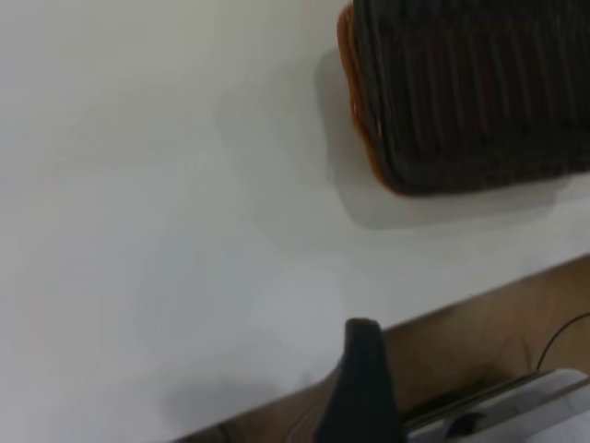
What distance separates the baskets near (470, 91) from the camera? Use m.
Somewhere near 0.516 m.
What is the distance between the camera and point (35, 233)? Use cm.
Depth: 54.4 cm.
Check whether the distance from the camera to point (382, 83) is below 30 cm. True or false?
false
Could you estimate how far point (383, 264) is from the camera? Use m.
The depth is 0.569 m.
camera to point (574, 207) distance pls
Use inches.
It's roughly 23.6 in from the lens.
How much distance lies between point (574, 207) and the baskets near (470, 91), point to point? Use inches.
Approximately 7.4 in.
